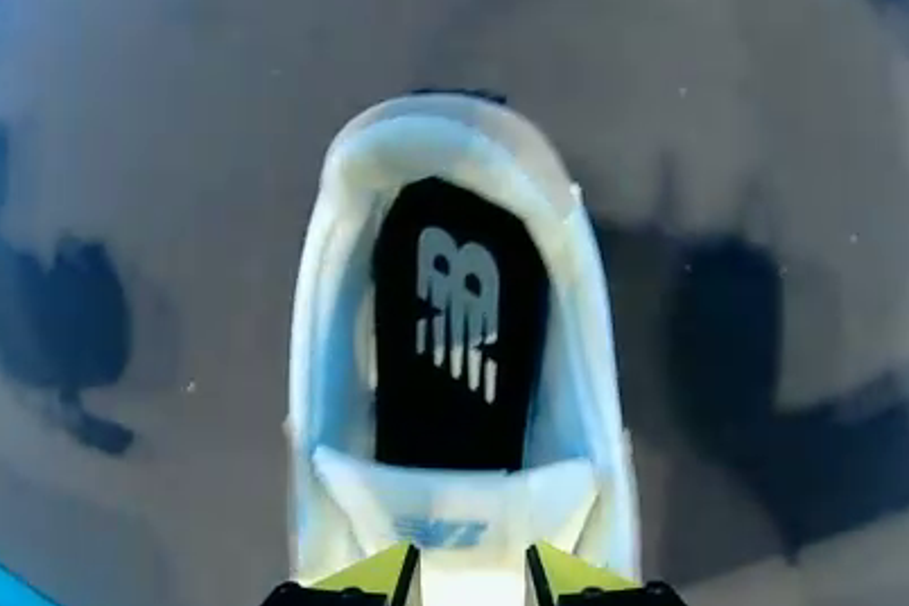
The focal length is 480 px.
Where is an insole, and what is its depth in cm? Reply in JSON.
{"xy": [462, 288], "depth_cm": 15.9}
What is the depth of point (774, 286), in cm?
19.4
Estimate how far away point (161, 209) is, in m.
0.203
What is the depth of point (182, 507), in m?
0.233
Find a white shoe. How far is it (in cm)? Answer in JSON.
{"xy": [457, 430], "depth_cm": 16.9}
